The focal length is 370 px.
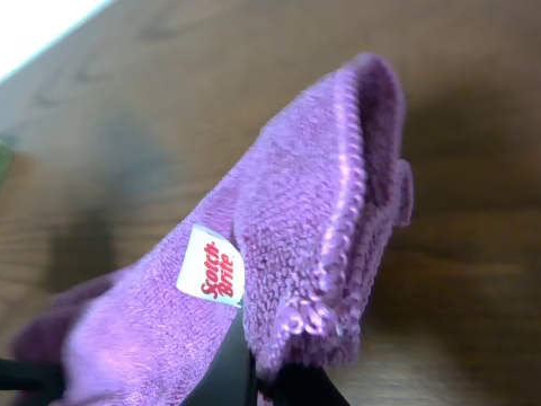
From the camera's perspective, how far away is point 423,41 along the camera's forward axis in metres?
0.175

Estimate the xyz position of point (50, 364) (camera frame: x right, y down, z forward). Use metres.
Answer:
(-0.136, 0.100, 0.221)

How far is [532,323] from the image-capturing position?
119 mm

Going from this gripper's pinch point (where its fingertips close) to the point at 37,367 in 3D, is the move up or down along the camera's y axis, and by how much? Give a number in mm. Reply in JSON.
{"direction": "down", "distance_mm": 64}

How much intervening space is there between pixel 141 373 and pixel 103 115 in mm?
237

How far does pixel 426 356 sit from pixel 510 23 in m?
0.141

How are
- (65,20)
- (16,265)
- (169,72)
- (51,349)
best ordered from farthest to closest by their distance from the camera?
1. (65,20)
2. (16,265)
3. (169,72)
4. (51,349)

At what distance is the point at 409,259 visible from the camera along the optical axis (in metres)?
0.146

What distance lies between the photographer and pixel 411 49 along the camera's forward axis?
0.580ft

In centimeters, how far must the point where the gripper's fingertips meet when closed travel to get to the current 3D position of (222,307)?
7.2

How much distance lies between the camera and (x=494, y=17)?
15.9 centimetres

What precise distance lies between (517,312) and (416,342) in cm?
3.5

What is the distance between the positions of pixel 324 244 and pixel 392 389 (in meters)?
0.086

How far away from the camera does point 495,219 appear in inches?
5.30

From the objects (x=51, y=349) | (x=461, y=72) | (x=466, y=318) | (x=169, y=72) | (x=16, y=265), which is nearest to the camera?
(x=466, y=318)

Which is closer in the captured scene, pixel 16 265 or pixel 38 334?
pixel 38 334

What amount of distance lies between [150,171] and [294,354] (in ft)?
0.715

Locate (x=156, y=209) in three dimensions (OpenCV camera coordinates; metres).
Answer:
(-0.076, 0.004, 0.242)

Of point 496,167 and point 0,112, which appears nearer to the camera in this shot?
point 496,167

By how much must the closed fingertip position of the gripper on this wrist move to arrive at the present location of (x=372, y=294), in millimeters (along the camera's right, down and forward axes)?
(43, 3, 54)

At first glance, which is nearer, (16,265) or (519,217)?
(519,217)

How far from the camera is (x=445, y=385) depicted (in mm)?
126

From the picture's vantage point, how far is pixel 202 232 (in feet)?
0.549

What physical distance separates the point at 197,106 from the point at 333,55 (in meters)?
0.101

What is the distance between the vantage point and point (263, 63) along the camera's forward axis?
232 millimetres

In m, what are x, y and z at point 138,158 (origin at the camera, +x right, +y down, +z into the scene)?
(-0.100, -0.034, 0.274)

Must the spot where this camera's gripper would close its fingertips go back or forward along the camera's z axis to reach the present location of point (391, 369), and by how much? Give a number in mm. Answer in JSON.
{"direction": "forward", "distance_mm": 42}
